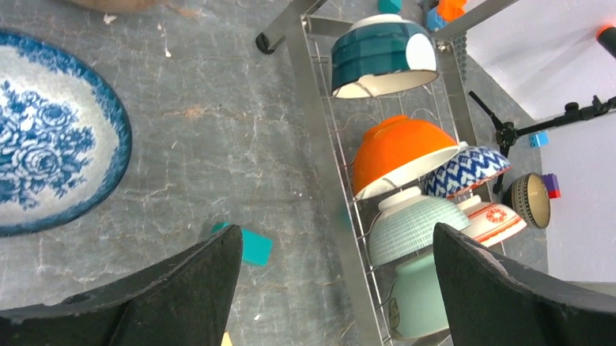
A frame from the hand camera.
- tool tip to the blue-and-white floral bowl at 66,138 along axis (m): 0.099
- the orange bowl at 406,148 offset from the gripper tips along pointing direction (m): 0.145
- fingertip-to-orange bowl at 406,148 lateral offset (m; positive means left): -0.062
